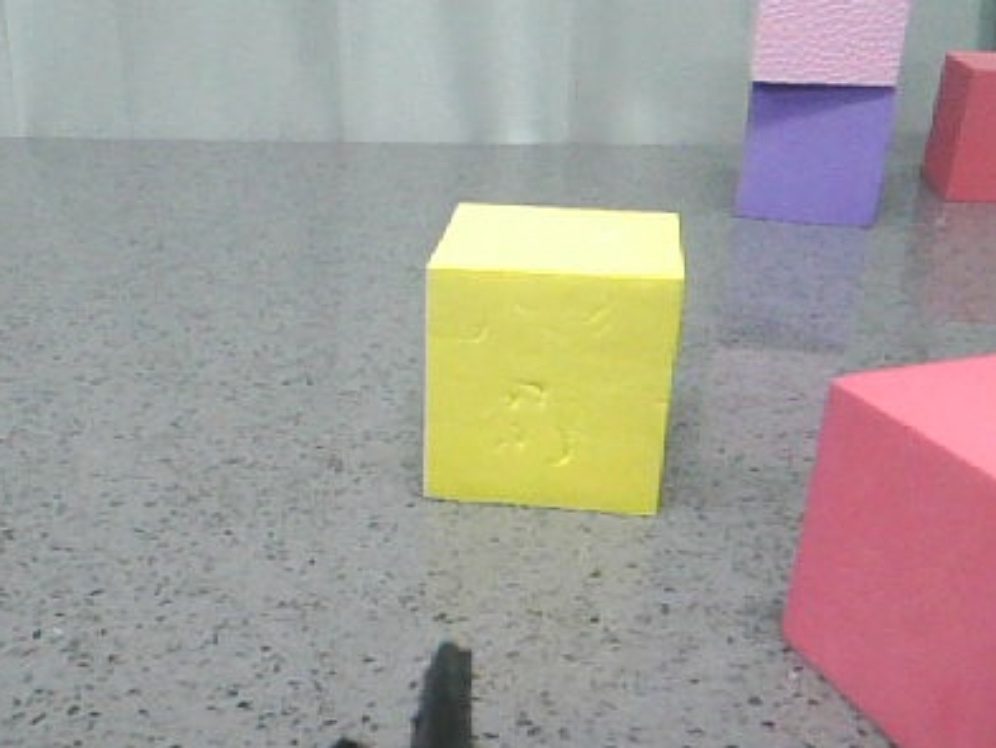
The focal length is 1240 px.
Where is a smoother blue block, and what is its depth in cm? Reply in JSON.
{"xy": [814, 138], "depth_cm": 54.5}
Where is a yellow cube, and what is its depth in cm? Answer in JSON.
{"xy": [556, 303], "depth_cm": 29.1}
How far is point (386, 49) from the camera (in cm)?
69.8
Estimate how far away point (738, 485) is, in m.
0.330
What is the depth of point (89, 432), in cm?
35.6
